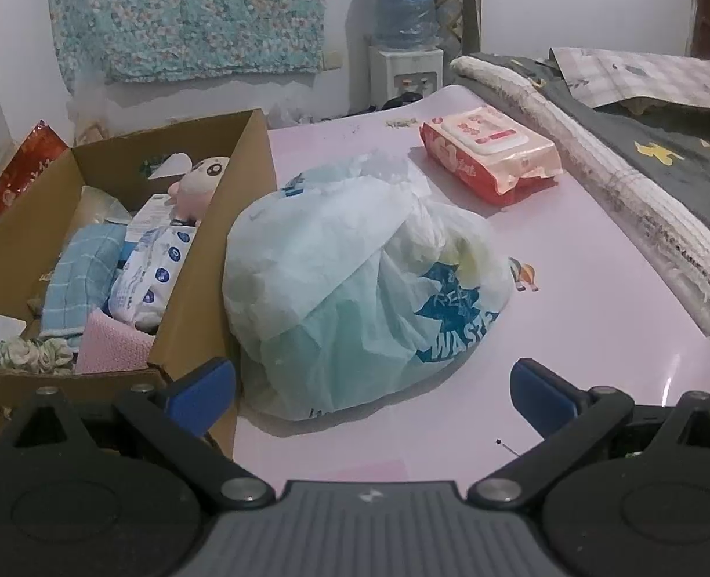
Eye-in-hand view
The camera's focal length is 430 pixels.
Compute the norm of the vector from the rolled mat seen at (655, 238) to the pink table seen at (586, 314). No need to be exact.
12cm
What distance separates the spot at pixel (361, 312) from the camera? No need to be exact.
25cm
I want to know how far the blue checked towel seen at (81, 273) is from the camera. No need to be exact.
37cm
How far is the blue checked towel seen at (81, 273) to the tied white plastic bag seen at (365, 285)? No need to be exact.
30cm
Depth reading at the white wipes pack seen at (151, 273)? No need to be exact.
34cm
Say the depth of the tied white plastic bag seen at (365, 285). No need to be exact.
26cm
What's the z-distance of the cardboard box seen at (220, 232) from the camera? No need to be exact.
30cm
